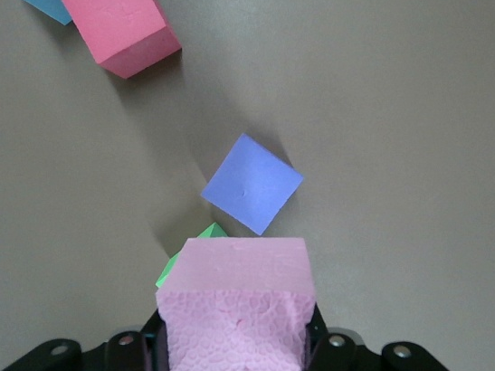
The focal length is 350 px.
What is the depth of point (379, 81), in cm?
33.0
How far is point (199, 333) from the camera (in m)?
0.117
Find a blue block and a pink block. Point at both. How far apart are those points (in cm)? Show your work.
Blue block: pixel (252, 185), depth ≈ 27.9 cm
Pink block: pixel (116, 11), depth ≈ 25.5 cm
Difference in the image plane ≈ 16.1 cm
Depth difference = 27.9 - 25.5 = 2.4 cm
Total distance = sqrt(difference in the image plane^2 + depth difference^2) = sqrt(16.1^2 + 2.4^2) = 16.3 cm
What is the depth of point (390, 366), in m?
0.089
